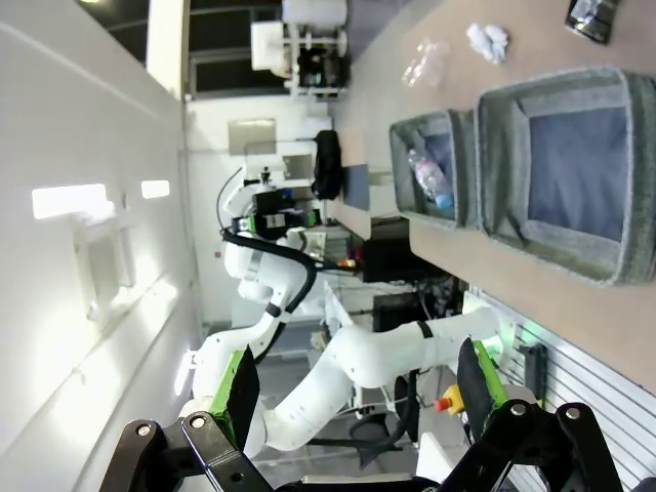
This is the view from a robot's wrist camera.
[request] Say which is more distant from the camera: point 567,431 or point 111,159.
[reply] Point 111,159 sits farther back.
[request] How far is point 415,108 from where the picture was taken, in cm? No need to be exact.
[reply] I'd say 89 cm.
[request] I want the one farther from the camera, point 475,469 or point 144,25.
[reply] Looks like point 144,25.
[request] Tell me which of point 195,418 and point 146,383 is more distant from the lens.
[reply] Farther: point 146,383
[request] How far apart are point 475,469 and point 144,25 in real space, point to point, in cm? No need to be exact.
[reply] roughly 557 cm
